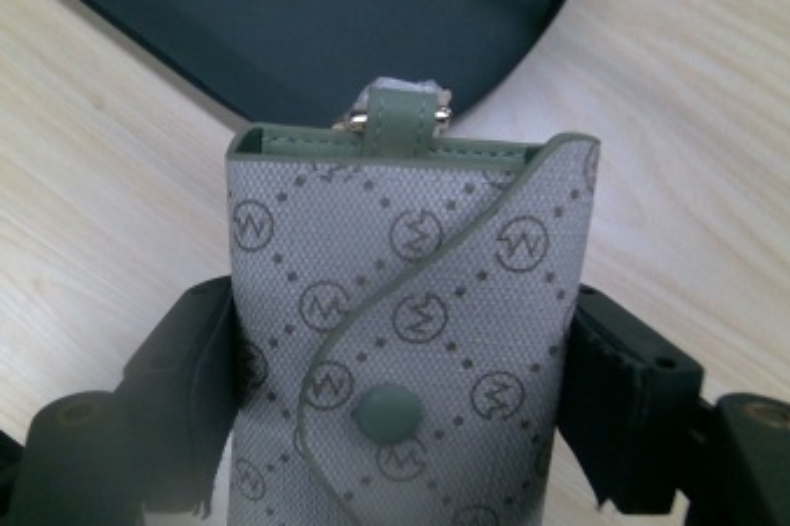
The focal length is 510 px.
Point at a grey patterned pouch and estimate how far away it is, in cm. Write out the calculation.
Position in the image: (407, 230)
Edges: (241, 324), (566, 324)
Size in pixels = 566 - 241 = 325 px
True size ~ 5.2 cm
Distance from the camera = focal length * true size / size in pixels = 510 * 5.2 / 325 = 8.2 cm
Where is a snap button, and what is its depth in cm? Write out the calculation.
Position in the image: (386, 414)
Edges: (366, 436), (410, 391)
Size in pixels = sqrt((410 - 366)**2 + (436 - 391)**2) = 63 px
True size ~ 1.0 cm
Distance from the camera = focal length * true size / size in pixels = 510 * 1.0 / 63 = 8.1 cm
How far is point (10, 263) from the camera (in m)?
0.221
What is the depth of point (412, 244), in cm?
7.7
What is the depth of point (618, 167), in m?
0.190
